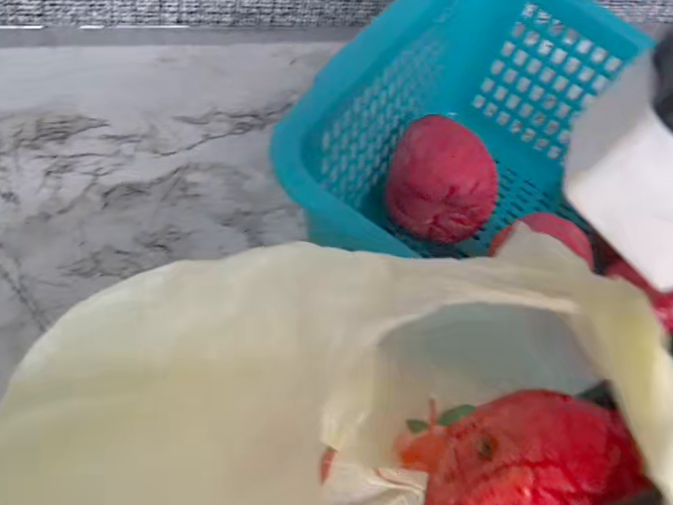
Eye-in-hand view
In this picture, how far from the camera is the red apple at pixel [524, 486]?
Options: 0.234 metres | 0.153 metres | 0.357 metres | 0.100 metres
0.153 metres
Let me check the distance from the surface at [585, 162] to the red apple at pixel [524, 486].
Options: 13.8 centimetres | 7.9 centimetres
7.9 centimetres
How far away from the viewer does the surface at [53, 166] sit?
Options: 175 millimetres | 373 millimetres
373 millimetres
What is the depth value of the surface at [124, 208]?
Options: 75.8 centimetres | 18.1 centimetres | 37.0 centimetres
37.0 centimetres
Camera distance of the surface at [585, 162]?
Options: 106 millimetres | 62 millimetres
106 millimetres
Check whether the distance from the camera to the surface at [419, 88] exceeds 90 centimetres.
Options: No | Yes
No
